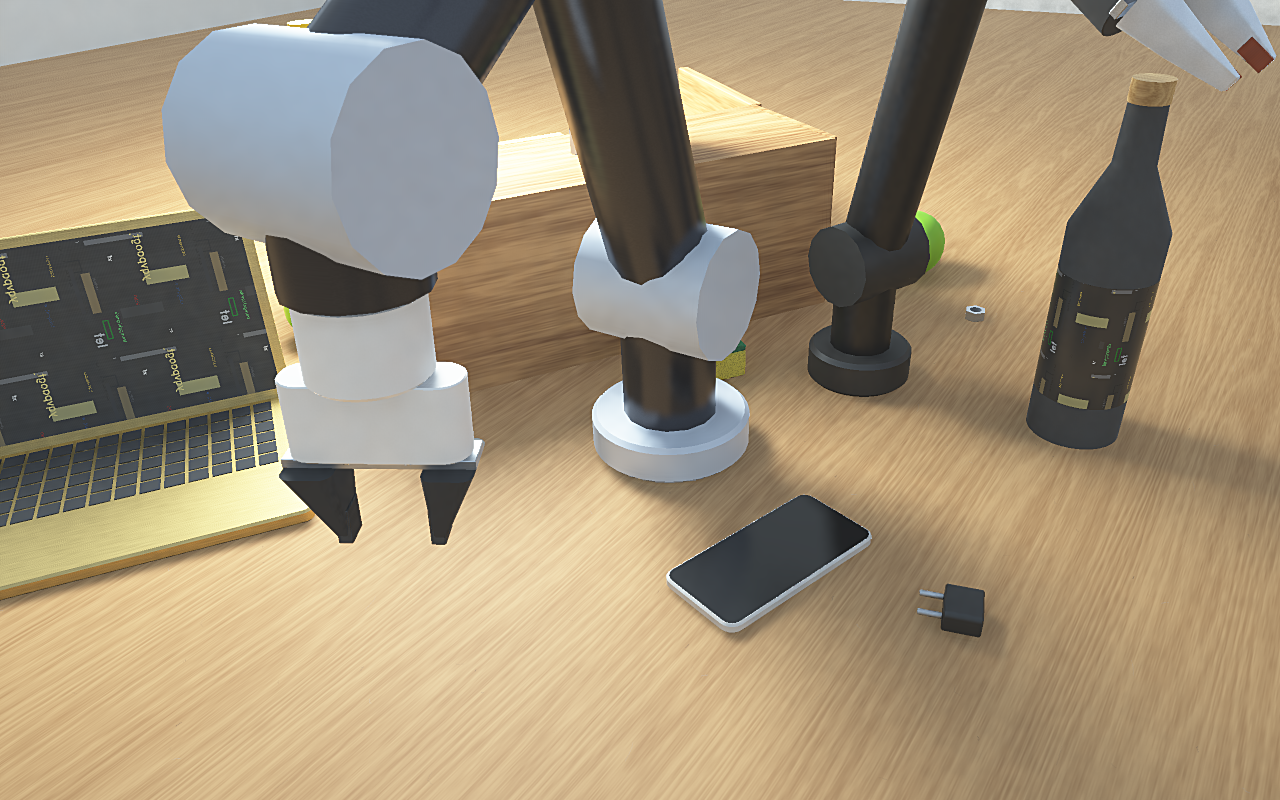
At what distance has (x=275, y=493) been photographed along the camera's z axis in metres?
0.770

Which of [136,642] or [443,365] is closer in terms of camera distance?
[443,365]

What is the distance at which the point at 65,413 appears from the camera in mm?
843

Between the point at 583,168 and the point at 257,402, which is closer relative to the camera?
the point at 583,168

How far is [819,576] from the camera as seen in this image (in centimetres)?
67.3

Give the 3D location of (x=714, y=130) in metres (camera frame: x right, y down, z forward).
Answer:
(0.081, -0.294, 1.017)

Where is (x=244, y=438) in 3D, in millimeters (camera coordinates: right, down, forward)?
(-357, 35, 842)

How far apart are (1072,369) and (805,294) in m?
0.343

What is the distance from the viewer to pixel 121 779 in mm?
550

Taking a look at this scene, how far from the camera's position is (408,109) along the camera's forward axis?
406mm

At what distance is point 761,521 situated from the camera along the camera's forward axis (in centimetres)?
72.2

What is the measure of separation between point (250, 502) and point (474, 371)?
0.246 metres

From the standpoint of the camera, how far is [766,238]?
3.264ft

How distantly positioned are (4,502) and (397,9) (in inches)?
23.65

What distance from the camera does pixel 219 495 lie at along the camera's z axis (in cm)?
77.0

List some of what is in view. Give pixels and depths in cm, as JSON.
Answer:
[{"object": "phone", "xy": [767, 562], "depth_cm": 68.1}, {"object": "plug", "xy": [958, 609], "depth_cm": 62.0}]

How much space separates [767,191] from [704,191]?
7.6 cm

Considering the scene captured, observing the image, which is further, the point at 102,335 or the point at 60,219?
the point at 60,219
